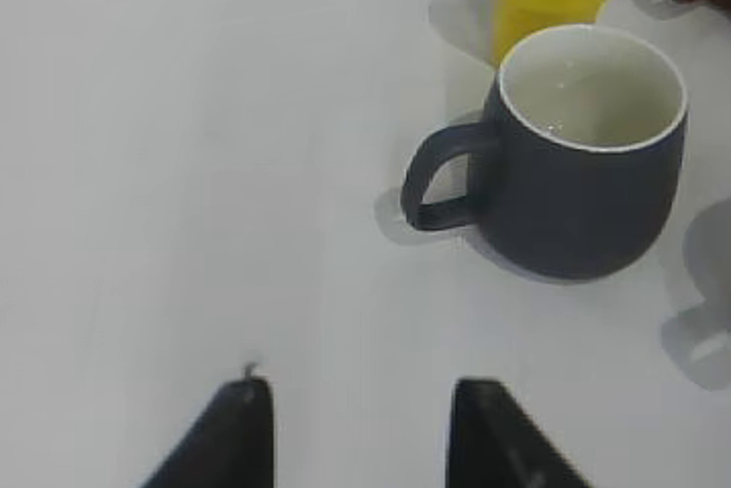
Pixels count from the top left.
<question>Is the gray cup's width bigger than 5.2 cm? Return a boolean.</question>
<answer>True</answer>
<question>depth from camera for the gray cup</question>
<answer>38.4 cm.</answer>
